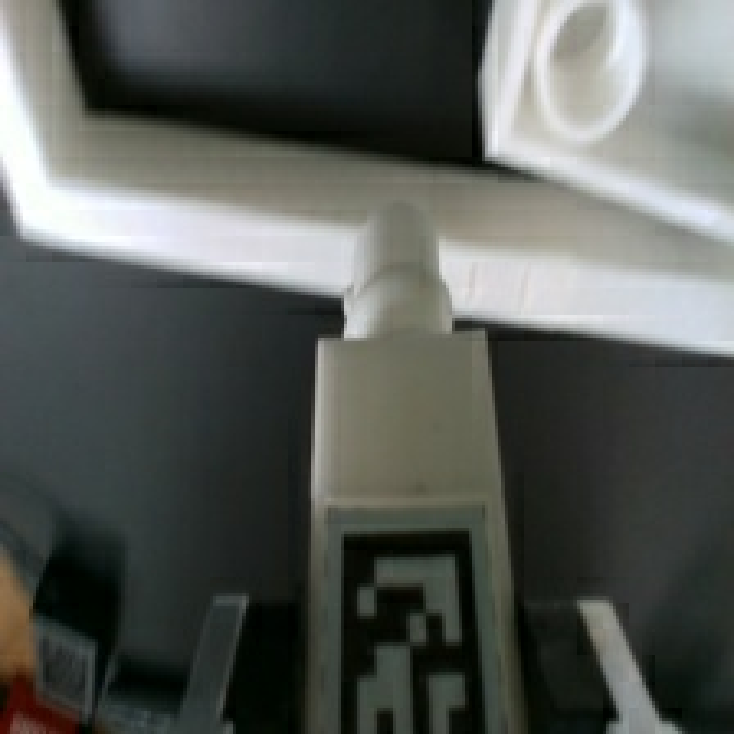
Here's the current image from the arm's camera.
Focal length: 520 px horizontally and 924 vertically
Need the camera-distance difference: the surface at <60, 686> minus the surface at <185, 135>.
Depth difference is 8in.

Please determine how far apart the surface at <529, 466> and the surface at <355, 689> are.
Just about 9in.

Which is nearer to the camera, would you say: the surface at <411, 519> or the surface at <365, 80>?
That's the surface at <411, 519>.

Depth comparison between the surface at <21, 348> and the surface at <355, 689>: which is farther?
That's the surface at <21, 348>.

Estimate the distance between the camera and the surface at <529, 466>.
Roughly 12in.

